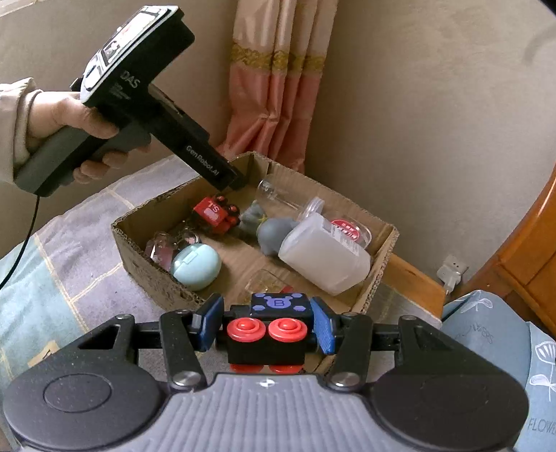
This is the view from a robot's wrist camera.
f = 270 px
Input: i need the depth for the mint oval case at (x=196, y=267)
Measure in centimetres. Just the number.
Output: 27
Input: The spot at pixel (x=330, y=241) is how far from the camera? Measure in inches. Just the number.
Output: 10
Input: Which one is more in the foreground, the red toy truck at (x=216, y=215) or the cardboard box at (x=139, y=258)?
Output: cardboard box
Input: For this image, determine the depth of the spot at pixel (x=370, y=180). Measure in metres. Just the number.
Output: 0.88
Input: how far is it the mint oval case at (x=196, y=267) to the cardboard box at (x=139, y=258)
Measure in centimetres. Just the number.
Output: 6
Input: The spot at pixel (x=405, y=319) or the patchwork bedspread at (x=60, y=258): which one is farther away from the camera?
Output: patchwork bedspread at (x=60, y=258)
